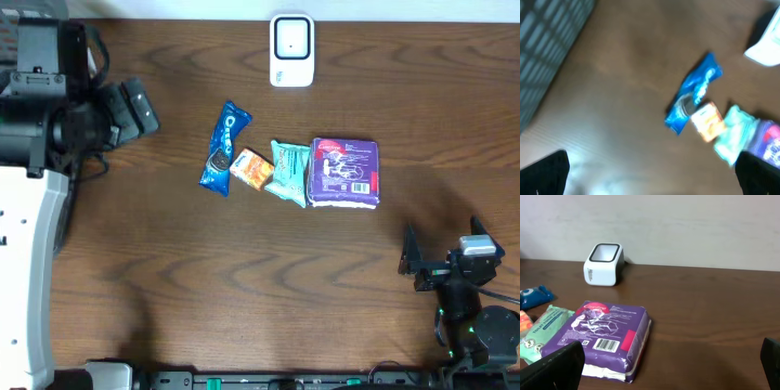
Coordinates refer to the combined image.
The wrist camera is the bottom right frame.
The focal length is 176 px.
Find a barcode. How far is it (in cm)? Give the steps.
Pixel: (607, 345)
Edges: (595, 343), (617, 347)
Apparent size = sqrt((617 - 595)^2 + (347 - 343)^2) = 22 px
Real size ≈ 3.0 cm
Depth = focal length * real size / apparent size = 176 * 3.0 / 22 = 24.0 cm
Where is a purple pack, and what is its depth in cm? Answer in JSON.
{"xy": [601, 336], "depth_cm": 24.6}
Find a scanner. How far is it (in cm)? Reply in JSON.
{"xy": [603, 264], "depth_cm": 45.3}
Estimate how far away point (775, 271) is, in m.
0.568
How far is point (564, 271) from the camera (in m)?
0.556
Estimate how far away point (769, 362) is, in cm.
8.7
